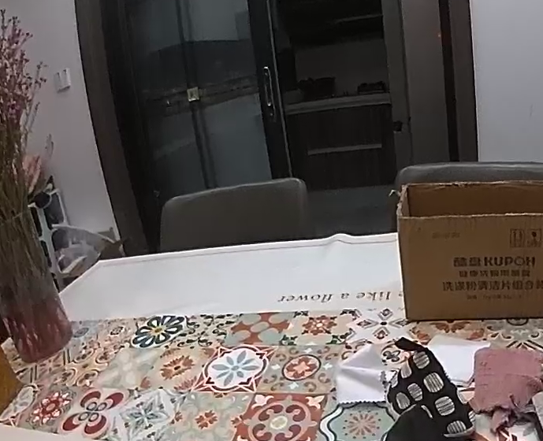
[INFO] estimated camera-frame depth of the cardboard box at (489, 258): 0.55 metres.
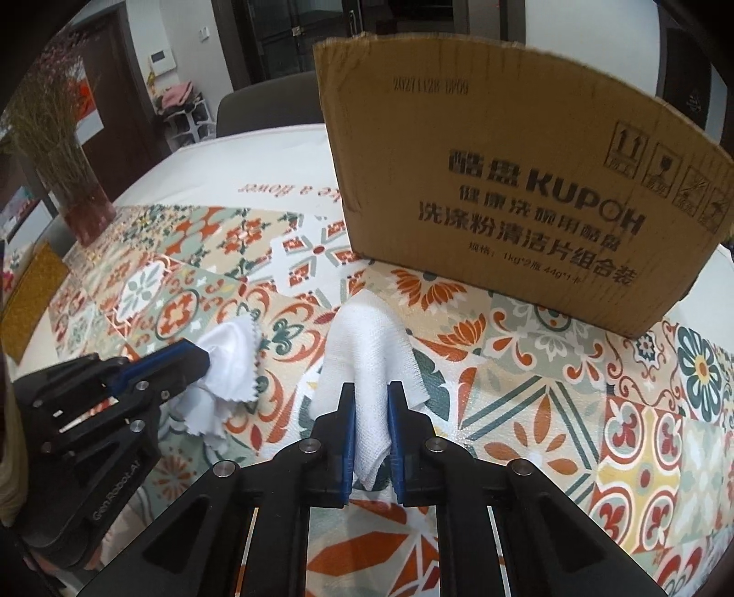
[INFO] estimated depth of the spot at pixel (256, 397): 0.15 metres.
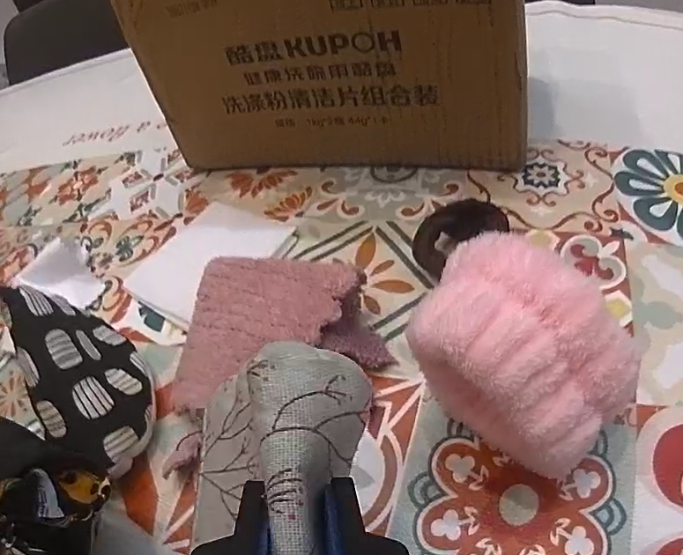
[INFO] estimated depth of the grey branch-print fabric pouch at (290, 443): 0.10 metres.
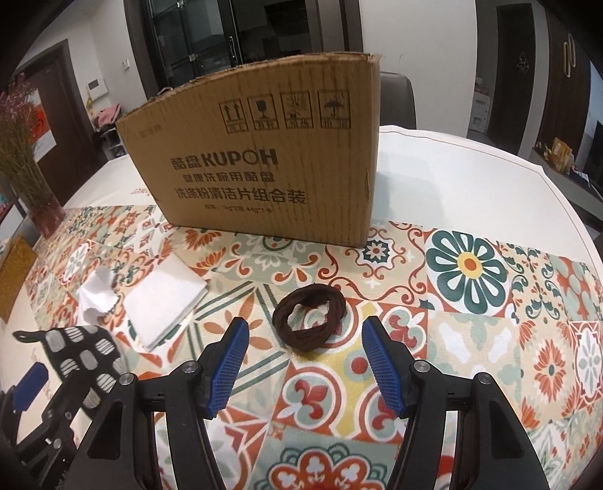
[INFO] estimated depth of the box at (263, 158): 0.15 metres.
